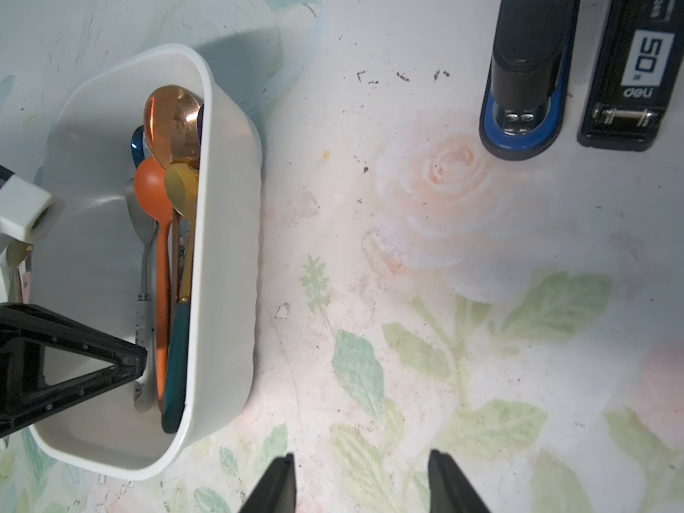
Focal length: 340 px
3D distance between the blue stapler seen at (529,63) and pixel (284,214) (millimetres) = 167
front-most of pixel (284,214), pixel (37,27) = pixel (284,214)
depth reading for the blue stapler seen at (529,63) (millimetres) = 140
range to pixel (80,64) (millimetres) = 397
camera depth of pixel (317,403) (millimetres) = 220
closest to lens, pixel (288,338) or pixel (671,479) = pixel (671,479)
